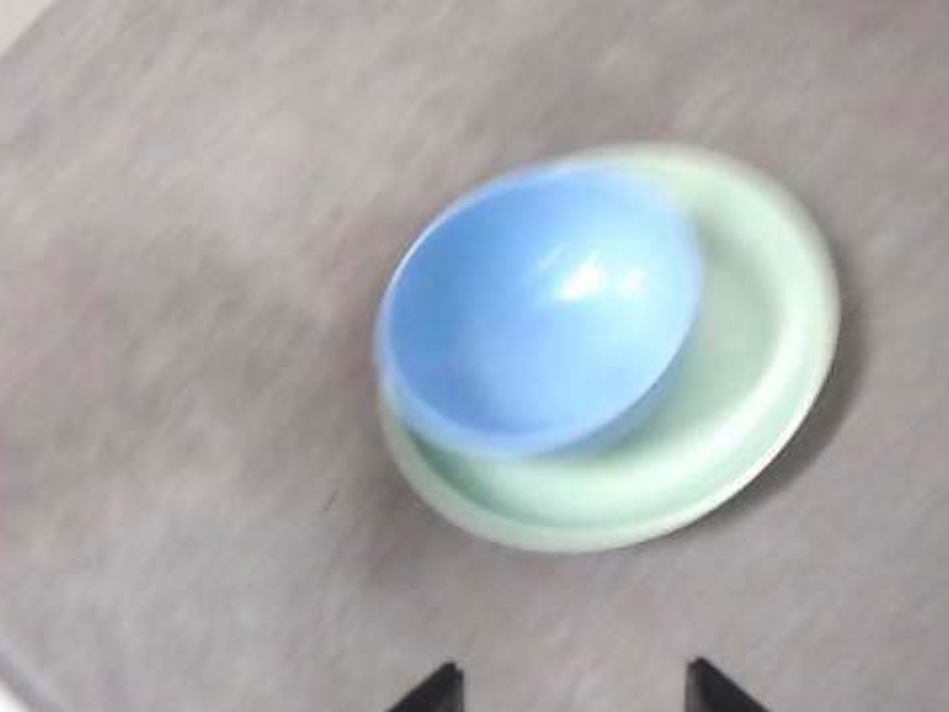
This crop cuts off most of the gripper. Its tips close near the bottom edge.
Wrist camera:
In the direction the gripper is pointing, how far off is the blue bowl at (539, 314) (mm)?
316 mm
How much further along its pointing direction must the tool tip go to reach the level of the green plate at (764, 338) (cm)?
28 cm
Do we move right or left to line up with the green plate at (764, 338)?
right
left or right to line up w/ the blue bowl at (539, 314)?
left
